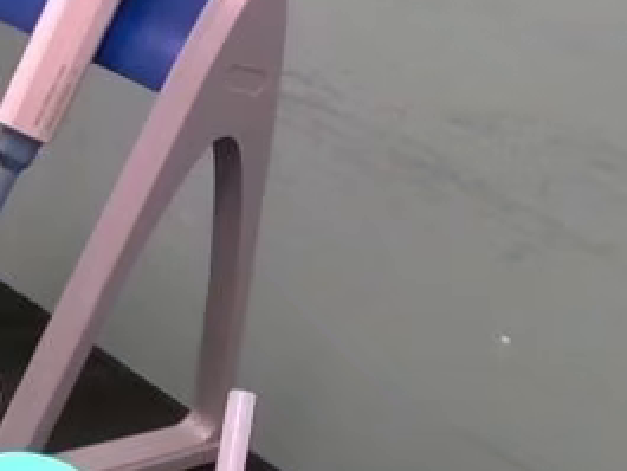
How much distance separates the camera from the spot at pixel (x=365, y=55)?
That's 825mm.

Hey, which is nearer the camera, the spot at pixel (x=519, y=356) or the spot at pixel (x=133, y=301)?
The spot at pixel (x=519, y=356) is nearer.

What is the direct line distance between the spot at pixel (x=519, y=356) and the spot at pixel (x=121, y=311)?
I'd say 449mm.

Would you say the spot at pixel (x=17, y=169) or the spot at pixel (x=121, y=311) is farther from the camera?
I'd go with the spot at pixel (x=121, y=311).

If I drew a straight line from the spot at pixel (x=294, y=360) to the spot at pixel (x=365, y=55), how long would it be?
Roughly 288mm in a straight line.

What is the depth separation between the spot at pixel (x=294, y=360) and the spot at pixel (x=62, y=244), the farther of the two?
Around 182mm deeper.

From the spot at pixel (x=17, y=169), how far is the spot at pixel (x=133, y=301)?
Approximately 559mm.

